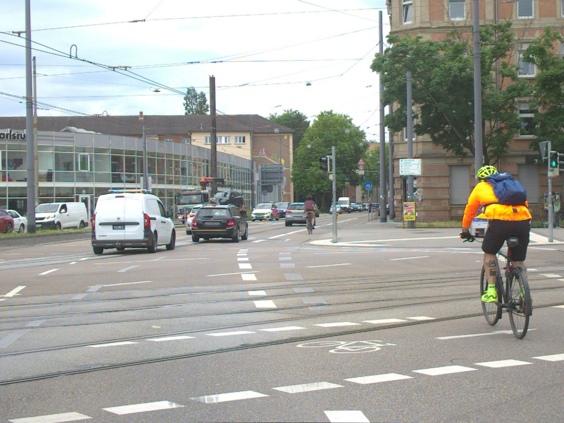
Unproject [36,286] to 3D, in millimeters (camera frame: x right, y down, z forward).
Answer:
(-4083, 1243, 20107)

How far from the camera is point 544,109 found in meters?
69.1

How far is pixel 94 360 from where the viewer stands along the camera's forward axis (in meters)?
10.4

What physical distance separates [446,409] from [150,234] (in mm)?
26459

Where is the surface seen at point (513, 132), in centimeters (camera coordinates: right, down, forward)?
(1239, -420, 6470)

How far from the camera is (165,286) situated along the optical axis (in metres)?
20.1

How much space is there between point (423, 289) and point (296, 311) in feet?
14.1

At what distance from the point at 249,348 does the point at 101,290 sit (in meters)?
8.29

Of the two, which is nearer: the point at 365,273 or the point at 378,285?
the point at 378,285

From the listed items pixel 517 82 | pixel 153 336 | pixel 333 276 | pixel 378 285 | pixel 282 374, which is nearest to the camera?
pixel 282 374

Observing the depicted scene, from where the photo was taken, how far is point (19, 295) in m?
18.4

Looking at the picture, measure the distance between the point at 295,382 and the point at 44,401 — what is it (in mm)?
1927

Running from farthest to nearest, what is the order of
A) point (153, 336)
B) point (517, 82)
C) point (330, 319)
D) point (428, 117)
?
point (517, 82), point (428, 117), point (330, 319), point (153, 336)

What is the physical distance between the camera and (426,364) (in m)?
10.2

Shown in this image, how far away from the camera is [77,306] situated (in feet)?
53.7

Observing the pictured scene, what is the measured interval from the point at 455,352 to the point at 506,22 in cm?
6297

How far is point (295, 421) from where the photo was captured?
7.80m

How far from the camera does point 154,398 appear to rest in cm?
859

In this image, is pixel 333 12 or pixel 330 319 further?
pixel 333 12

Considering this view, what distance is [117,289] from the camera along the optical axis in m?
19.3

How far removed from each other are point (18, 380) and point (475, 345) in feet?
14.6

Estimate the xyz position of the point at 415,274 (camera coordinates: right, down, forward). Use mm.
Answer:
(2526, 1183, 22907)

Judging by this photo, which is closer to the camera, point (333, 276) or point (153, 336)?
point (153, 336)
